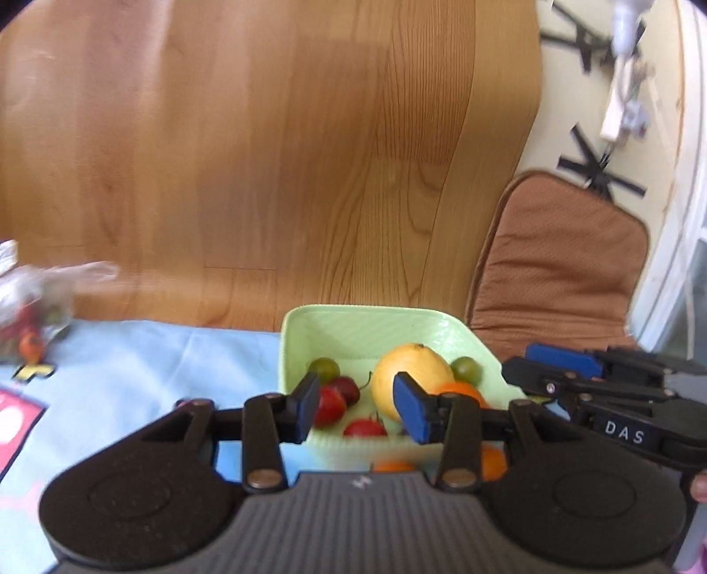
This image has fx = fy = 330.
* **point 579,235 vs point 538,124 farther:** Point 579,235.
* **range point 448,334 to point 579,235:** 0.260 m.
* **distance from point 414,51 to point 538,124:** 0.184 m.
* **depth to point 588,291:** 0.433 m.
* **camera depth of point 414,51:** 0.253 m.
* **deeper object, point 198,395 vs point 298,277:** Point 298,277.
